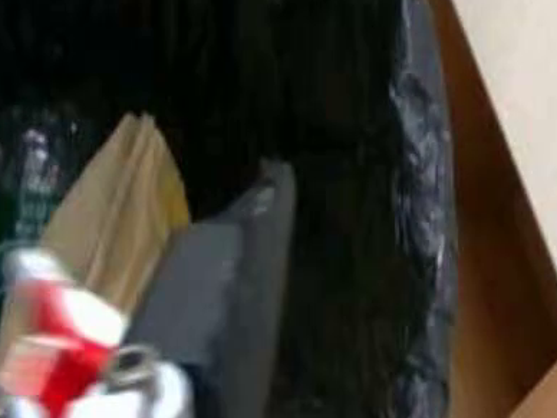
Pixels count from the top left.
Is it pixel (x=534, y=371) or pixel (x=306, y=29) that's farther from the camera? -> pixel (x=534, y=371)
I'd like the distance from the camera to pixel (x=520, y=279). In mm, please. Just the number. -> 779
Pixel (x=526, y=299): less than 540 mm from camera? Yes or no? -> No
